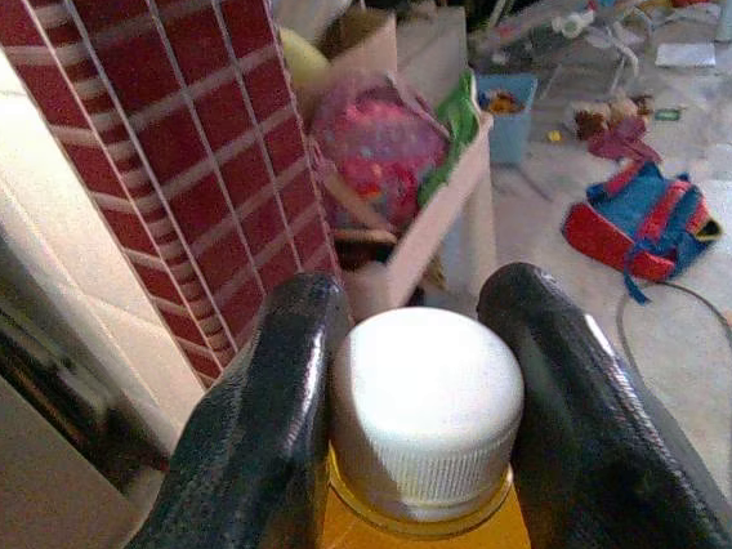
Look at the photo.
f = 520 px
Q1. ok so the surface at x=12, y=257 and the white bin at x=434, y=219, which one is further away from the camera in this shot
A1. The white bin at x=434, y=219

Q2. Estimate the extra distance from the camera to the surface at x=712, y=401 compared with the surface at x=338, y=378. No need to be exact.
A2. 31 inches

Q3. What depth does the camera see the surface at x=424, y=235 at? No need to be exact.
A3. 30 inches

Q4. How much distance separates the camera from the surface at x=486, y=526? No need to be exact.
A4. 3 inches

